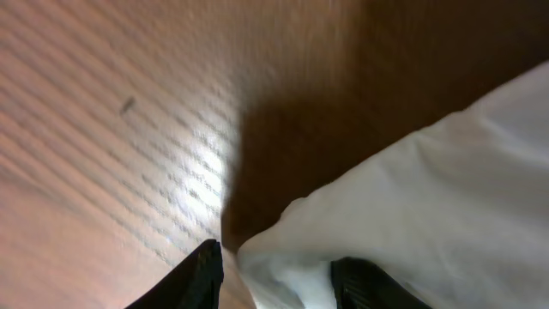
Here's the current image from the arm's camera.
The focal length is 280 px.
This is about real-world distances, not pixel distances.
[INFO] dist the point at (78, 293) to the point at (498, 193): 161 millimetres
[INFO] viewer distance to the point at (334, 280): 91 millimetres
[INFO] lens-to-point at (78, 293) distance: 115 millimetres
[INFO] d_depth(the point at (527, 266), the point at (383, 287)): 30 millimetres
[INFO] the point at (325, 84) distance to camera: 85 millimetres
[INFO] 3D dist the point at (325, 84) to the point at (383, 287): 56 millimetres
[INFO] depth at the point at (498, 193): 85 millimetres
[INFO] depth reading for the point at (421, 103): 84 millimetres
